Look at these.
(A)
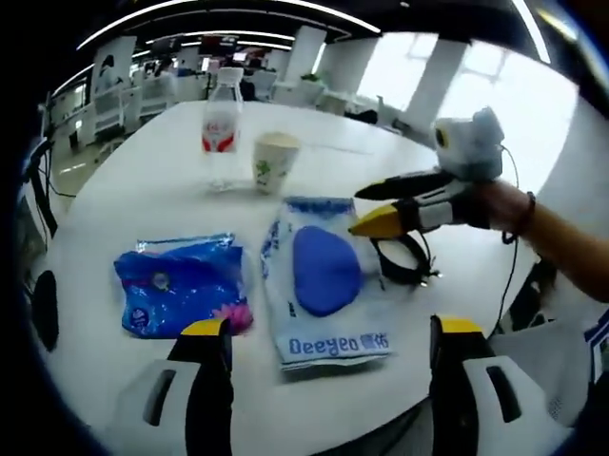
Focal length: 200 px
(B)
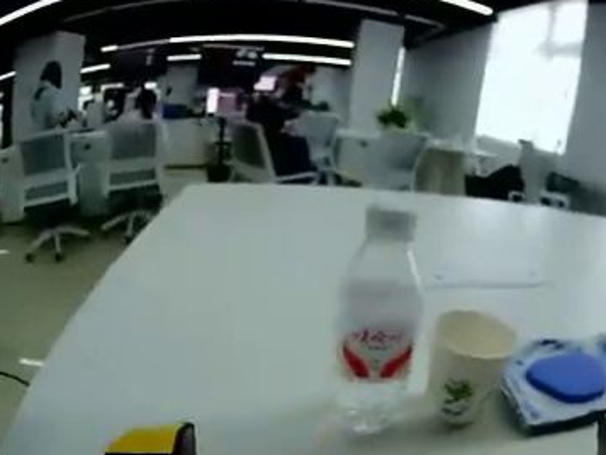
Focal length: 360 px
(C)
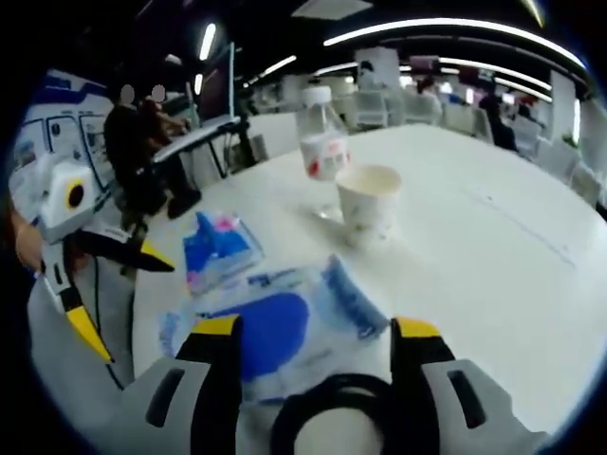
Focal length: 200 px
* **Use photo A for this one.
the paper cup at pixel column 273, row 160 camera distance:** 25.2 centimetres.
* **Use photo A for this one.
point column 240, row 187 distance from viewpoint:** 28.6 centimetres.
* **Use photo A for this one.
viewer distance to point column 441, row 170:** 20.5 centimetres.
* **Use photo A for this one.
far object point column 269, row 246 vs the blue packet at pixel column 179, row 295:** Point column 269, row 246.
